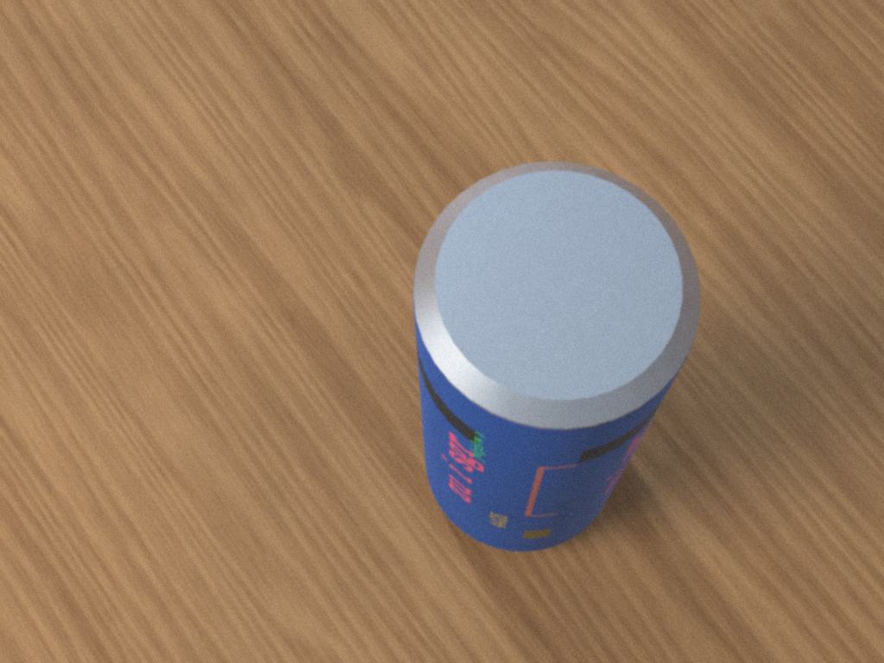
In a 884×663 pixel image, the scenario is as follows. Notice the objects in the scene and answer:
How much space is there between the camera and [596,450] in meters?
0.242

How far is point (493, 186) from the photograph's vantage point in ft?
0.768

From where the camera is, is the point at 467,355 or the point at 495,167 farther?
the point at 495,167

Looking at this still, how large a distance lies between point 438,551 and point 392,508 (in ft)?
0.058

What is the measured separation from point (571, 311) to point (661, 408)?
0.463 feet

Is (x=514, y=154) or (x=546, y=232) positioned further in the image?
(x=514, y=154)

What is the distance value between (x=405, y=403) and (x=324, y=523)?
1.62 inches

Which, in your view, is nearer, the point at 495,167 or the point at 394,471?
the point at 394,471

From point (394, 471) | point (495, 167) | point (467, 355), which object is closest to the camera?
point (467, 355)

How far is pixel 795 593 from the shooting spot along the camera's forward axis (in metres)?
0.341

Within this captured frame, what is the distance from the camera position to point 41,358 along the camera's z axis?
1.196ft

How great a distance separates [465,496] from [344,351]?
0.266 feet

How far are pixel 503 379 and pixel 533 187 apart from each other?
0.125ft

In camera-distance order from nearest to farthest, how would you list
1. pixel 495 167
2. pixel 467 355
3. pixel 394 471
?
pixel 467 355
pixel 394 471
pixel 495 167

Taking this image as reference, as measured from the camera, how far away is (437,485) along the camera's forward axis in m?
0.324

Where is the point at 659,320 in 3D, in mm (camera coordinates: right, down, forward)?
(39, -2, 225)

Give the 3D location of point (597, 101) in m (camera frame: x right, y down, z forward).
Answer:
(0.049, -0.072, 0.393)

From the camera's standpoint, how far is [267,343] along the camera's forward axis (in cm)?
36.6

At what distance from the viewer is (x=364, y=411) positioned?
0.359 meters

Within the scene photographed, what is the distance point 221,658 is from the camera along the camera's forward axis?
13.21 inches

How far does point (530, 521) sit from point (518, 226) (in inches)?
3.77

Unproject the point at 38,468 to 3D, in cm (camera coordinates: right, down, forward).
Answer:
(-11.4, 3.9, 35.4)

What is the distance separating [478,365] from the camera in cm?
22.2
